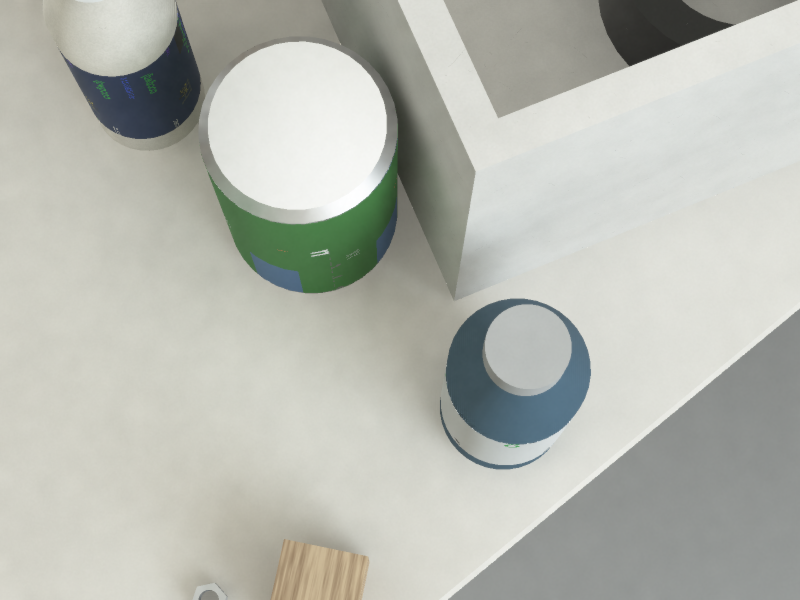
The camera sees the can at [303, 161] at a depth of 52 cm.
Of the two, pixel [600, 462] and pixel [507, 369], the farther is pixel [600, 462].
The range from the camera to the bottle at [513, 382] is 49 cm.
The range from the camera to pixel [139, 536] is 59 cm.
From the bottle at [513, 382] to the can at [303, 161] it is 11 cm.
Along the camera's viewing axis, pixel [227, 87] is 52 cm out.
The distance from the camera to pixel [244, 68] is 53 cm.
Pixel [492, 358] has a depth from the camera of 49 cm.
